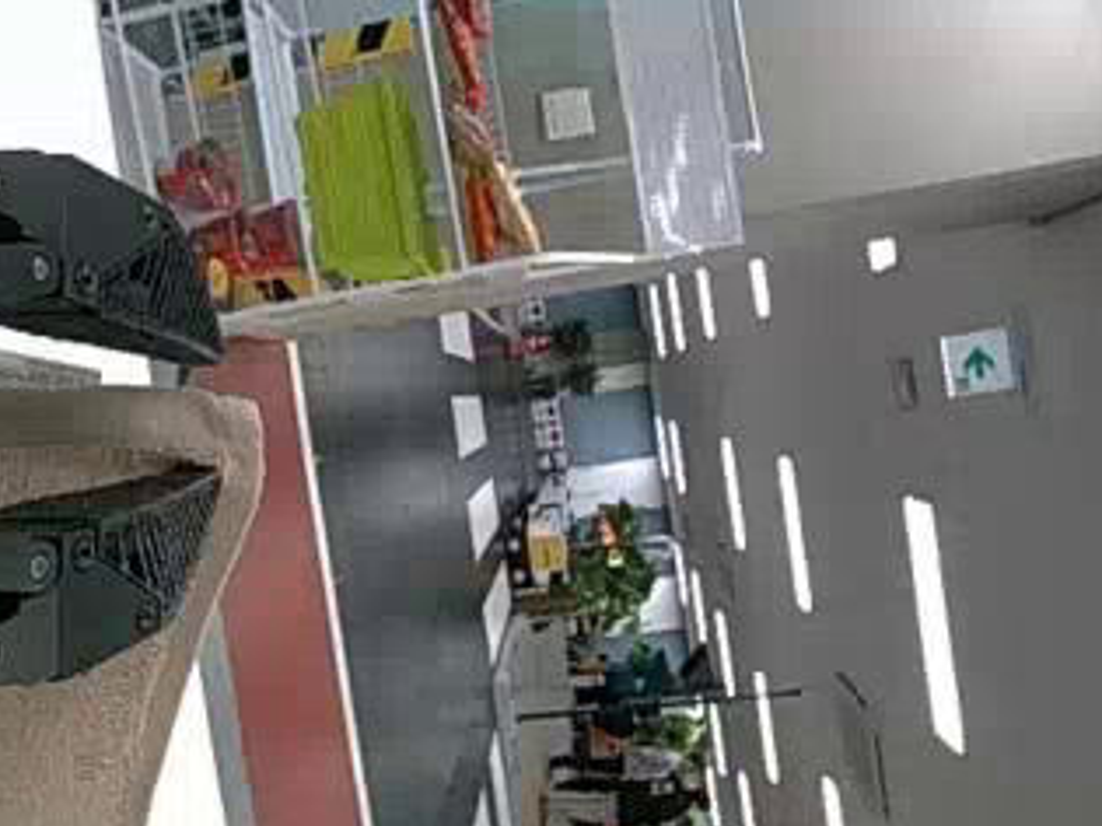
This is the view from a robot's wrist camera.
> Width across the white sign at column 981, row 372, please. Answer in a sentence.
The white sign at column 981, row 372 has a width of 0.23 m.
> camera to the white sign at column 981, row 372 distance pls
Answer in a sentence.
Relative to the camera, the white sign at column 981, row 372 sits at a depth of 2.71 m.
